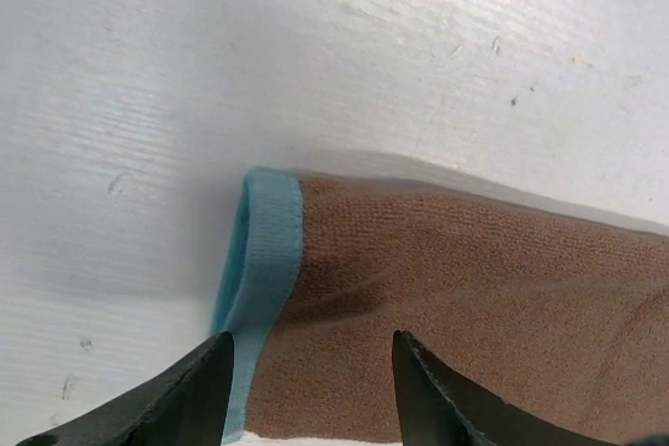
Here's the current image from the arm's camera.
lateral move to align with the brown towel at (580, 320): right by 10.1 cm
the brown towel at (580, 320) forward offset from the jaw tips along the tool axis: 2.4 cm
